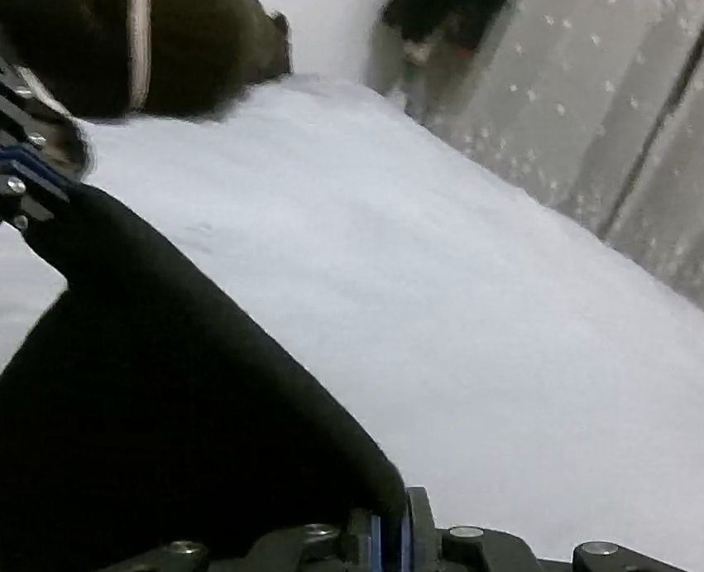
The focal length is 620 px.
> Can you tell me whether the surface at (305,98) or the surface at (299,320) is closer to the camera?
The surface at (299,320).
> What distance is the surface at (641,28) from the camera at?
About 2.17 metres.
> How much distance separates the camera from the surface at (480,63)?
About 2.62 metres.
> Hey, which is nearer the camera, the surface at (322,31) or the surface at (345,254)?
The surface at (345,254).
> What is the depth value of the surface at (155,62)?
About 0.83 metres.
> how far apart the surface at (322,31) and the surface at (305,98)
About 1.17 metres.
